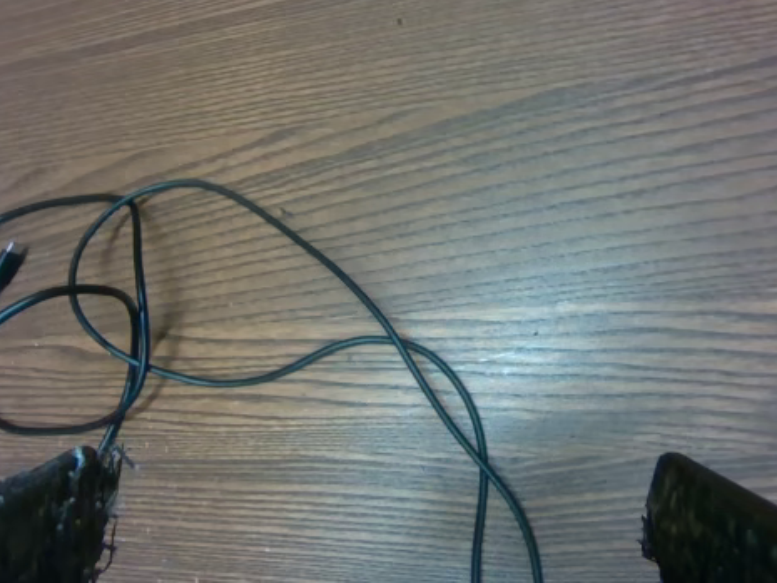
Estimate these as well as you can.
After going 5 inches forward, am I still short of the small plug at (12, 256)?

Yes

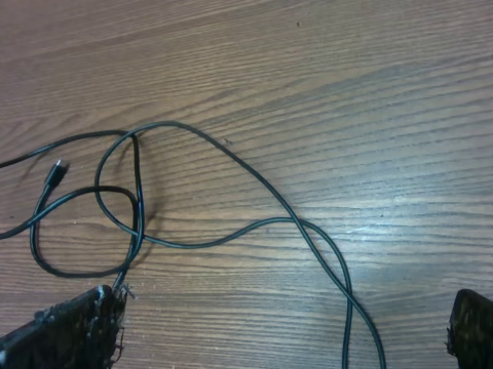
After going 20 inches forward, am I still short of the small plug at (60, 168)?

No

